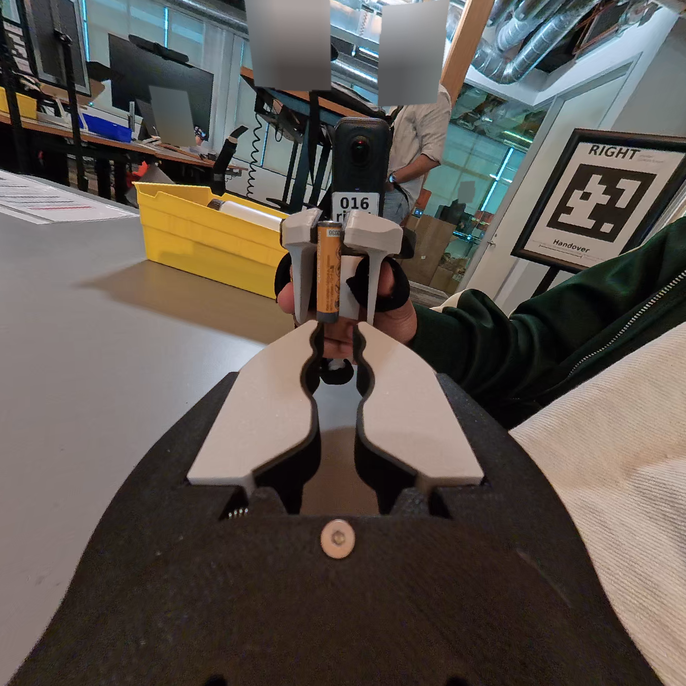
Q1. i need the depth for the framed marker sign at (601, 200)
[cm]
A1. 70.3 cm

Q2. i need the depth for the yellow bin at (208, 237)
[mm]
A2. 403 mm

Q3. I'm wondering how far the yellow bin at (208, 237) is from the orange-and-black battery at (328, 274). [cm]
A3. 35.6 cm

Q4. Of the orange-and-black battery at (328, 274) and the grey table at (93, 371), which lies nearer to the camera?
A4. the orange-and-black battery

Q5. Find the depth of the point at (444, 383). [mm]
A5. 89 mm

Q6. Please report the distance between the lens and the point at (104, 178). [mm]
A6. 2539 mm

